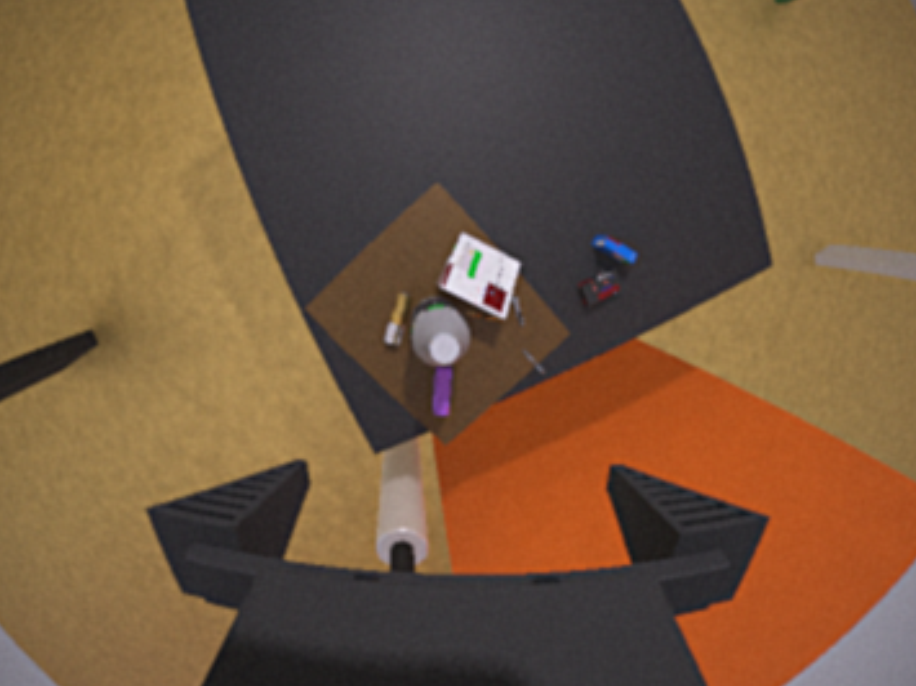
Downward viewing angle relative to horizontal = 75 degrees
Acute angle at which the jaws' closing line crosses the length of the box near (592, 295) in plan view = 27 degrees
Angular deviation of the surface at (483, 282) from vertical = 51 degrees
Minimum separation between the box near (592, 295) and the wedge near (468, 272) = 9 centimetres
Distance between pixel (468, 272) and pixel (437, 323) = 12 centimetres
